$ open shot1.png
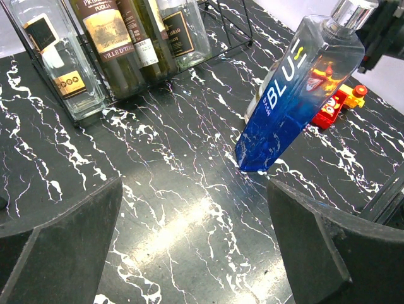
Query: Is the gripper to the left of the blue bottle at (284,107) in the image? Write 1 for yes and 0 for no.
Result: 1
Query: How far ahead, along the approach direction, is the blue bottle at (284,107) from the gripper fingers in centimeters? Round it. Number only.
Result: 17
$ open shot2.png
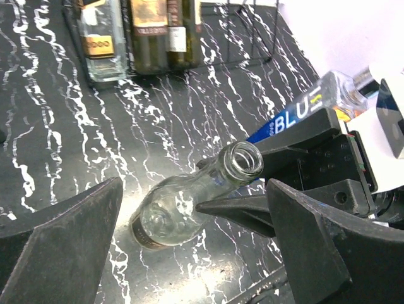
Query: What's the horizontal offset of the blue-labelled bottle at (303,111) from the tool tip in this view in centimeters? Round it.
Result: 14 to the right
